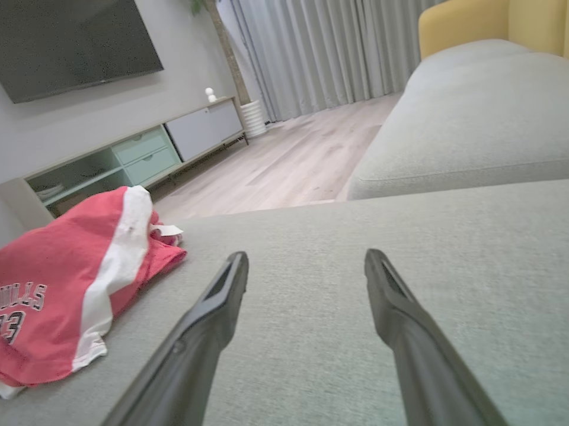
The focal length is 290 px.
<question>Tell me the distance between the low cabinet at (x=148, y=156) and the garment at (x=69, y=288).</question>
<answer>approx 208 centimetres</answer>
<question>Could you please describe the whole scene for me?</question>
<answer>The view is tilted and looks across a grey upholstered surface, with two dark gripper fingers in the foreground and a red and white garment lying on the left. Beyond it are a light wood floor, a low cabinet beneath a wall-mounted television, a potted plant and grey curtains. More grey cushioning with a yellow back is at the upper right.</answer>
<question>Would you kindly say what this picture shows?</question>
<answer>It shows a living room seen from a gripper above a grey sofa, with a red and white garment lying on the left.</answer>
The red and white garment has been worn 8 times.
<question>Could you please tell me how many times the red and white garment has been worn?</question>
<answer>8 times</answer>
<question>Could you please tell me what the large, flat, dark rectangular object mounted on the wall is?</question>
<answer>A television</answer>
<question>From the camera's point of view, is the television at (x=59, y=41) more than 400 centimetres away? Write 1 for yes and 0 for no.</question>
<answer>0</answer>
